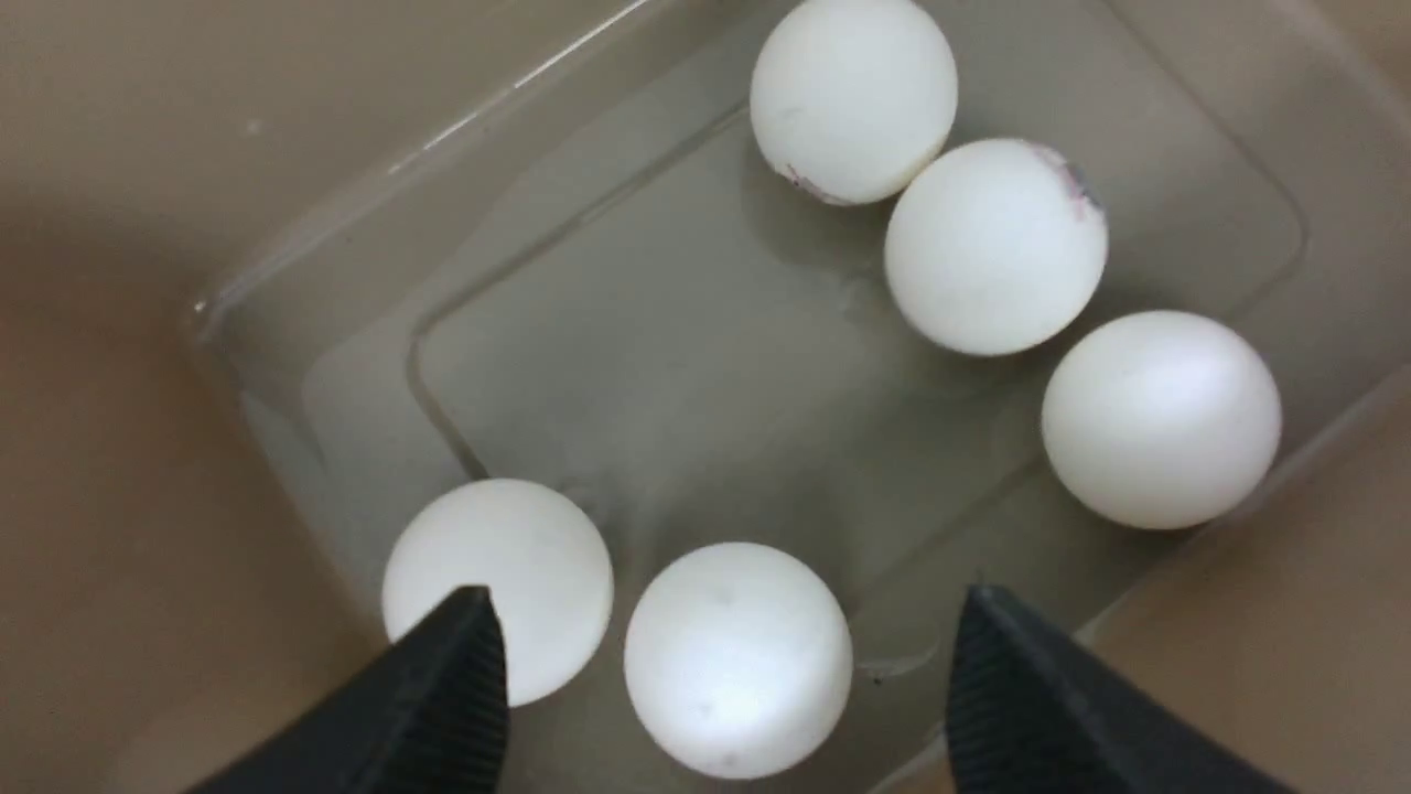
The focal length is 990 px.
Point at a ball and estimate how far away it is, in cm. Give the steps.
Pixel: (1163, 415)
Endpoints: (1161, 311), (1161, 528)
Span in the image = 528 - 311 = 217 px
Physical span ≈ 3.8 cm
Depth = focal length × physical span / span in the image = 990 × 3.8 / 217 = 17.3 cm
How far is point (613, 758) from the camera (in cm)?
18.6
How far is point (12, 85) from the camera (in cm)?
14.8
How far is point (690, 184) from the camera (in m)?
0.209
